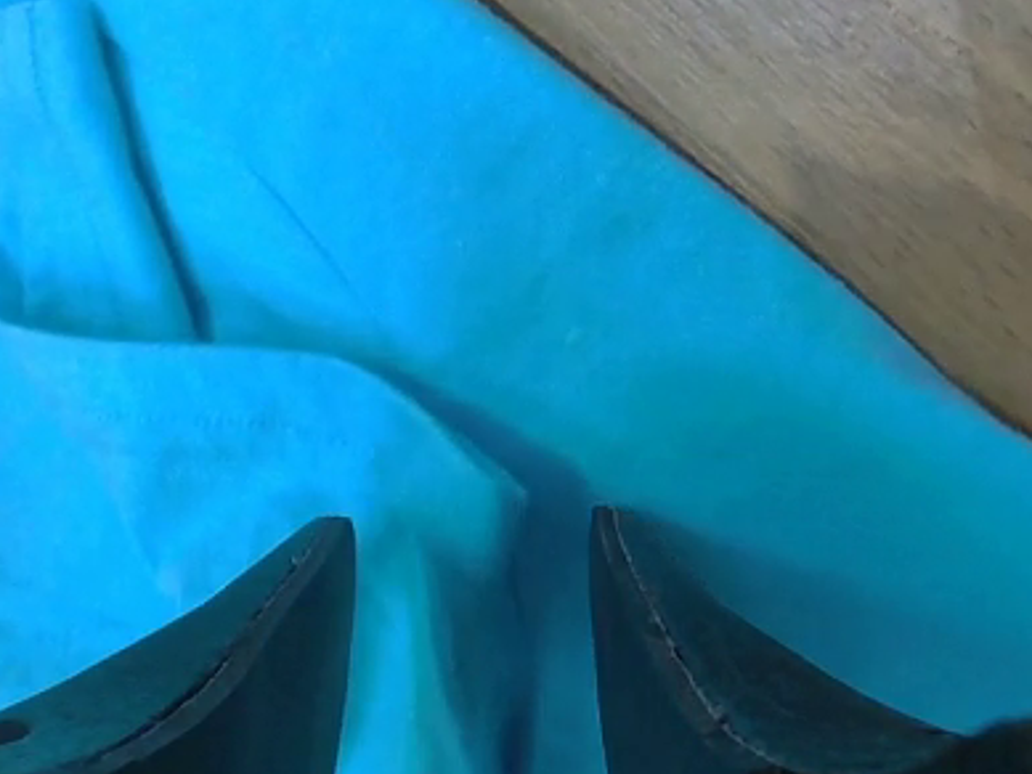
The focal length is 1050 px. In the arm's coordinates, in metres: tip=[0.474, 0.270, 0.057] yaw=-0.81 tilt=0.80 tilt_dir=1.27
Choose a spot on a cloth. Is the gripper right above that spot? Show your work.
Cloth: at (216, 237)
Spot straight below the gripper: (474, 535)
Offset right in the image ≈ -0.051 m
Offset up in the image ≈ 0.042 m
Image right, in the arm's axes = (cos(yaw), sin(yaw)) = (cos(-0.81), sin(-0.81)) = (0.689, -0.724)
Image up, in the arm's axes = (-sin(yaw), cos(yaw)) = (0.724, 0.689)
Move = offset right · image right + offset up · image up = -0.051 · (0.689, -0.724) + 0.042 · (0.724, 0.689) = (-0.005, 0.066) m
Goal = tip + move = (0.474, 0.270) + (-0.005, 0.066) = (0.469, 0.336) m
Distance to move = √((-0.005)² + 0.066²) = 0.066 m
Lined up (within 0.02 m)? 0.066 ≥ 0.02, so no
